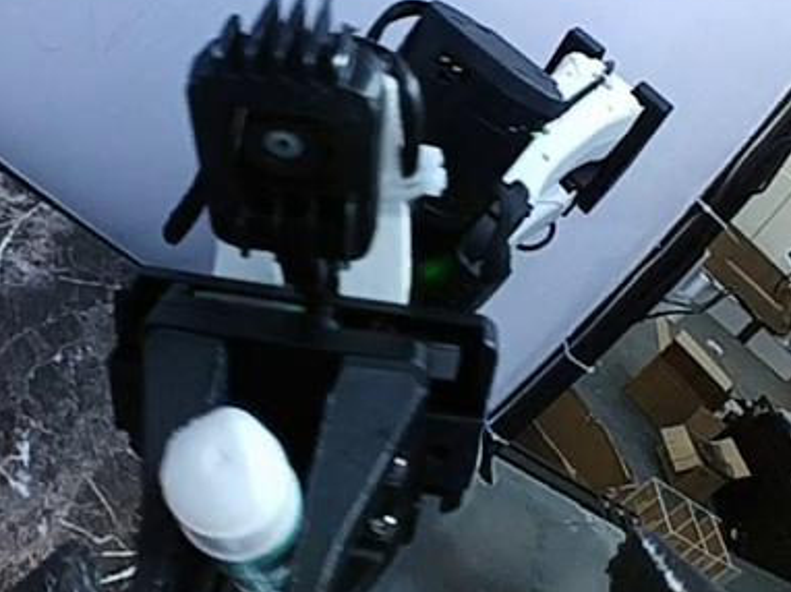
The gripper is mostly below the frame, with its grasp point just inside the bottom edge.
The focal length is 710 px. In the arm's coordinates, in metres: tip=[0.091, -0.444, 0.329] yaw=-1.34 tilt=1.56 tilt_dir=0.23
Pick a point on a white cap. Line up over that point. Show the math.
White cap: at (228, 481)
Going straight down, the gripper lands: below the picture
Error right in the picture ~ -0.019 m
Error up in the picture ~ 0.017 m
Picture right, in the arm's axes = (cos(yaw), sin(yaw)) = (cos(-1.34), sin(-1.34)) = (0.229, -0.973)
Picture up, in the arm's axes = (-sin(yaw), cos(yaw)) = (0.973, 0.229)
Move = error right * picture right + error up * picture up = -0.019 * (0.229, -0.973) + 0.017 * (0.973, 0.229) = (0.012, 0.022) m
Target = tip + move = (0.091, -0.444) + (0.012, 0.022) = (0.103, -0.422) m
Distance to move = sqrt(0.012**2 + 0.022**2) = 0.025 m
Lined up before the move (within 0.02 m)? 0.025 >= 0.02, so no
